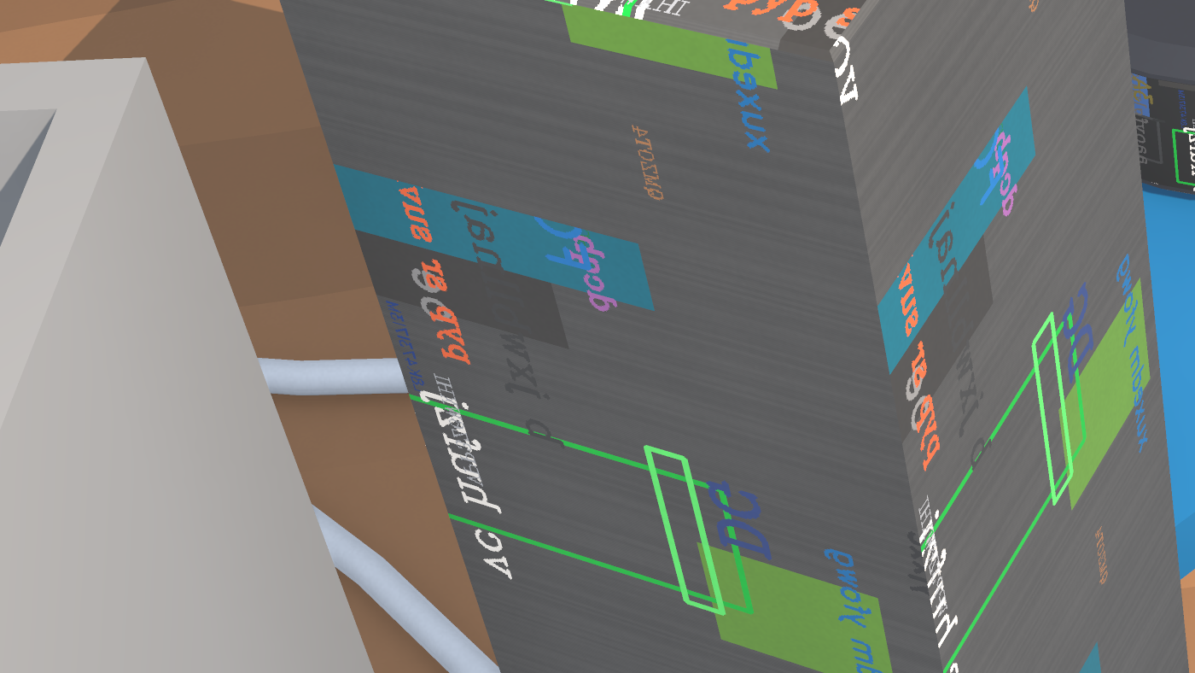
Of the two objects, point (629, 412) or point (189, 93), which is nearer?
point (629, 412)

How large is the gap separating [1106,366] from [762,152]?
9.6 cm

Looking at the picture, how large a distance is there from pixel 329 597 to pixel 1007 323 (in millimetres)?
121

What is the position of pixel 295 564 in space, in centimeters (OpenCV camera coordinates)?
(-4.3, 3.2, 45.4)

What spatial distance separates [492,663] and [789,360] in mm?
175

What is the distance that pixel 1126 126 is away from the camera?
1.370 feet

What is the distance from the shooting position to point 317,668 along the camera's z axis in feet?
1.517

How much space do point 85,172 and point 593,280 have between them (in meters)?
0.063

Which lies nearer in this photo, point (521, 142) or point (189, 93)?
point (521, 142)

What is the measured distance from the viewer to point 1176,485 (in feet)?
1.738

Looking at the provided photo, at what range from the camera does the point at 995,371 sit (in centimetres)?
39.9

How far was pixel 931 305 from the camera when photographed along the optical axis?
0.377 metres

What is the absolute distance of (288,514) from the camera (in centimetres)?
45.2

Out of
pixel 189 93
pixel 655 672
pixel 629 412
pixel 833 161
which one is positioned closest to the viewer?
pixel 833 161

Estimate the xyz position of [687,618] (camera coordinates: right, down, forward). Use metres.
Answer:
(0.012, 0.038, 0.431)

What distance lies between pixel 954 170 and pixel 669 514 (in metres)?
0.068

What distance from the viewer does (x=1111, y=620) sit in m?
0.460

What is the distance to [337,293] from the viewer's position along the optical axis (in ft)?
2.044

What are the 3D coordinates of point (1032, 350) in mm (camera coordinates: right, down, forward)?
(55, 2, 408)

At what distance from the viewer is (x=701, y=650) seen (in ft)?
1.427

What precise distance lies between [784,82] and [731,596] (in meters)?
0.098

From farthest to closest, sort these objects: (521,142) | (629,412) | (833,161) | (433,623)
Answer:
(433,623) → (629,412) → (521,142) → (833,161)
